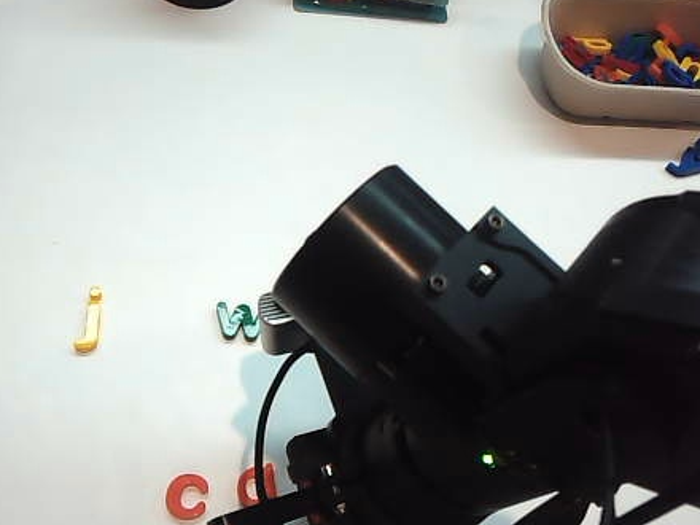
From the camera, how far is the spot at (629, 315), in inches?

6.1

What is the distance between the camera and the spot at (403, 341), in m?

0.202

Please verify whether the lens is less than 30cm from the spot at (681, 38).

Nope

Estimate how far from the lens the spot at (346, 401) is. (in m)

0.289

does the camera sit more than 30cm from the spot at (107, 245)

Yep

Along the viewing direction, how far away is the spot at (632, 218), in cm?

18.4

